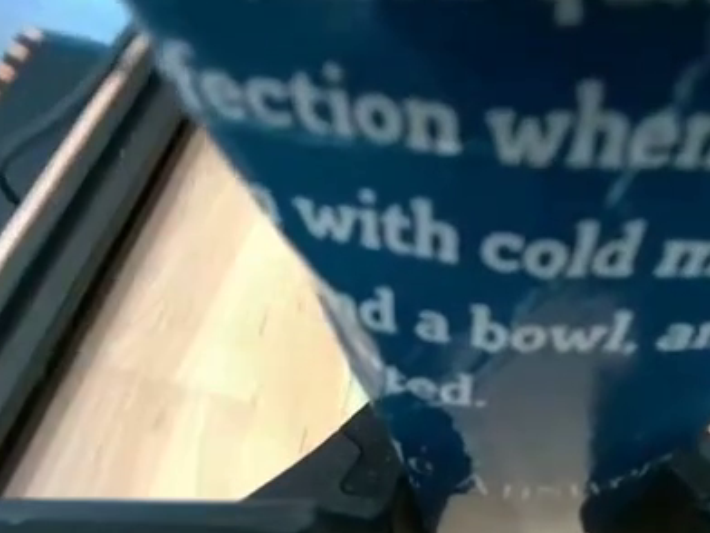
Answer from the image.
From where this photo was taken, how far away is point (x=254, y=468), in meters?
approx. 0.14 m
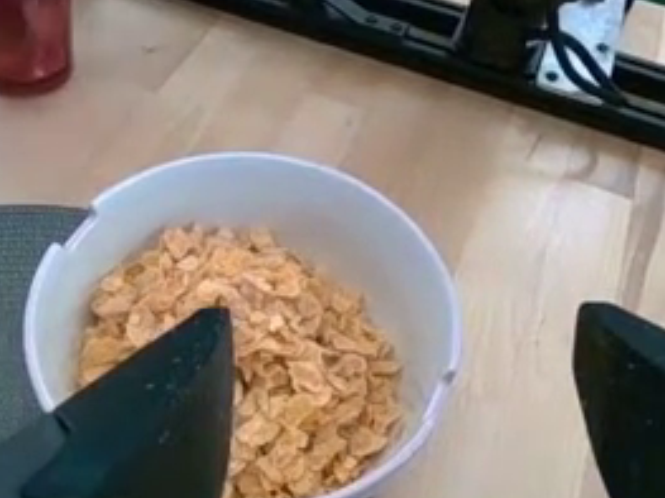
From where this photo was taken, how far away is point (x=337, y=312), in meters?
approx. 0.40 m
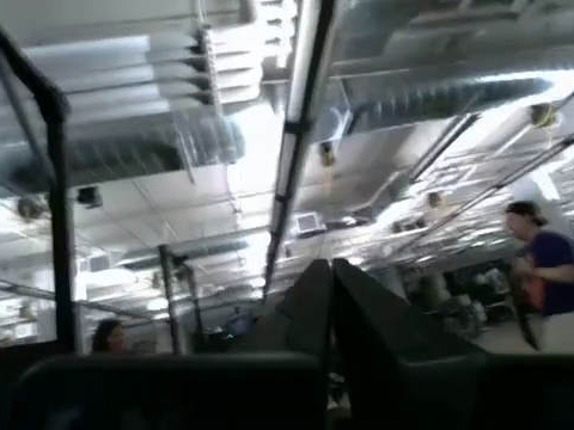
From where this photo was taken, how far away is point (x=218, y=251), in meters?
approx. 5.09 m
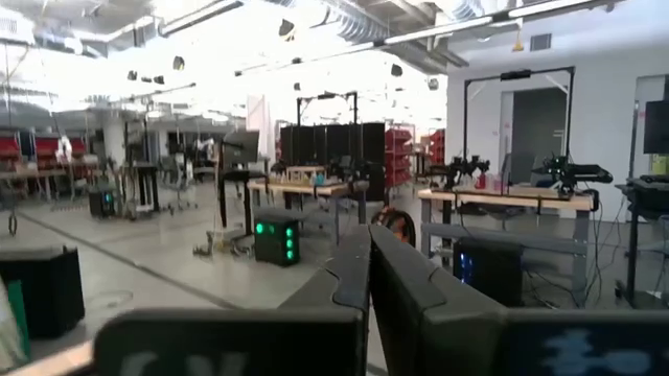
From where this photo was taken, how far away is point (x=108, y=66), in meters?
approx. 5.21 m
